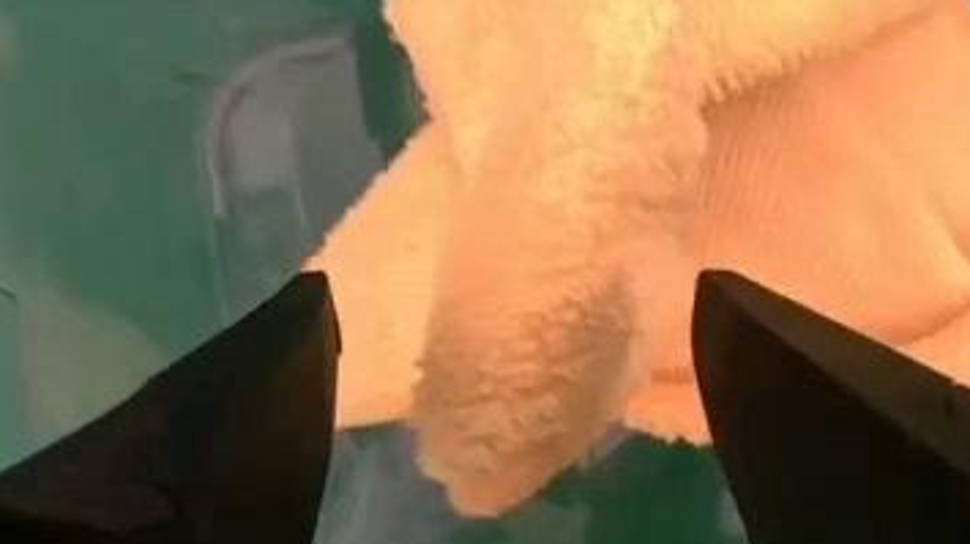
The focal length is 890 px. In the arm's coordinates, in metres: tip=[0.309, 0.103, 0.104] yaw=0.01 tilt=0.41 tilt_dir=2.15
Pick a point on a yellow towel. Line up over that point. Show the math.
Yellow towel: at (654, 168)
Going straight down, the gripper lands at: (533, 314)
Offset right in the picture ≈ 0.016 m
Offset up in the picture ≈ 0.021 m
Picture right, in the arm's axes = (cos(yaw), sin(yaw)) = (cos(0.01), sin(0.01)) = (1.000, 0.010)
Picture up, in the arm's axes = (-sin(yaw), cos(yaw)) = (-0.010, 1.000)
Move = offset right × picture right + offset up × picture up = 0.016 × (1.000, 0.010) + 0.021 × (-0.010, 1.000) = (0.016, 0.021) m
Goal = tip + move = (0.309, 0.103) + (0.016, 0.021) = (0.325, 0.124) m
Length of the move = √(0.016² + 0.021²) = 0.026 m
Lined up before the move (within 0.02 m)? 0.026 ≥ 0.02, so no
